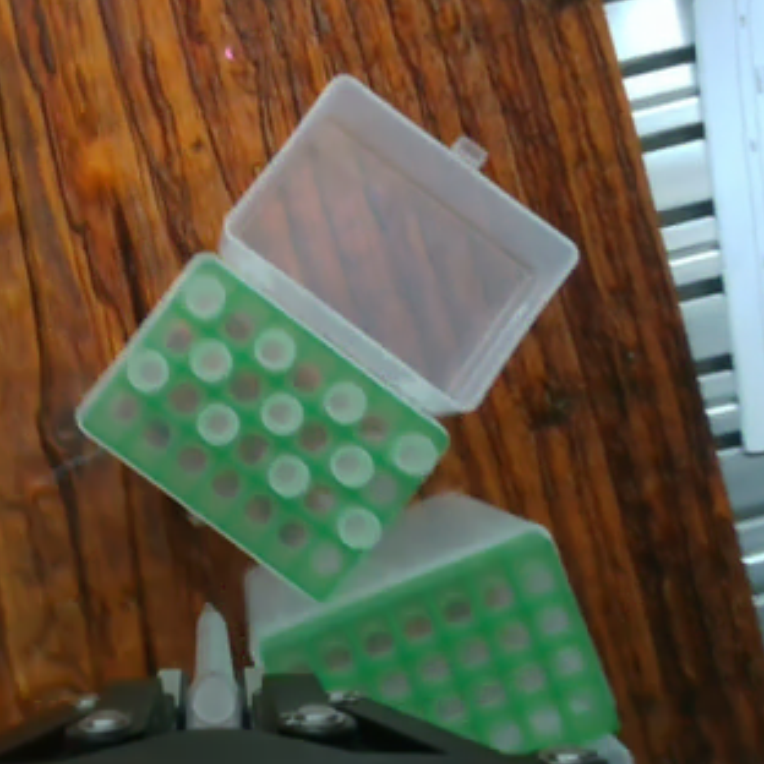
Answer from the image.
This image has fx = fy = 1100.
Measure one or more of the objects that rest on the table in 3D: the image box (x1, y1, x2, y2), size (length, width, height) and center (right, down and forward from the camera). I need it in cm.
1. green tube rack box: [78, 76, 578, 600], [18.8, 13.6, 14.8], [-2.6, -2.3, 49.3] cm

